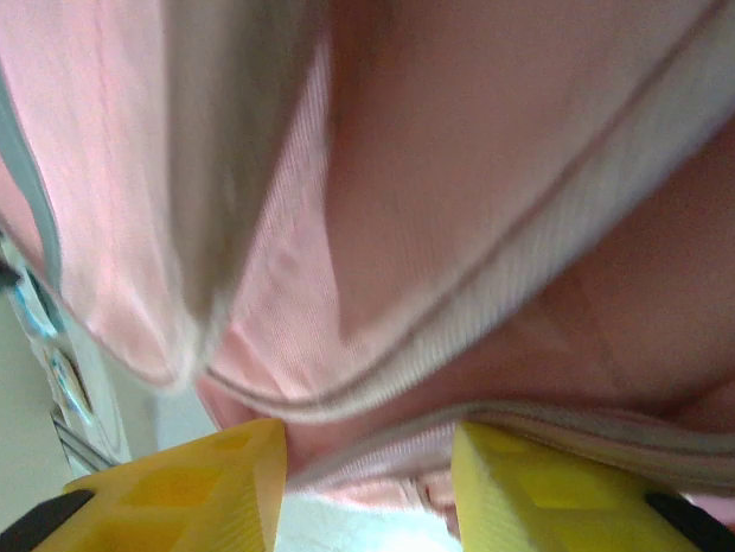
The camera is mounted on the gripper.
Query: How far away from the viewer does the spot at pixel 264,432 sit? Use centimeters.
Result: 8 centimeters
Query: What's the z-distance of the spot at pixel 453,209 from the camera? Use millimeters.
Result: 80 millimeters
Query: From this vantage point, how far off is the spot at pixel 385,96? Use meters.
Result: 0.08 meters
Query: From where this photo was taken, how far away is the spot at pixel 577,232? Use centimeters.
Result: 7 centimeters
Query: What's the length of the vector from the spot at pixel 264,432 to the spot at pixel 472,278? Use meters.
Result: 0.05 meters
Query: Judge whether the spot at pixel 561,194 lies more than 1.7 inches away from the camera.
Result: yes
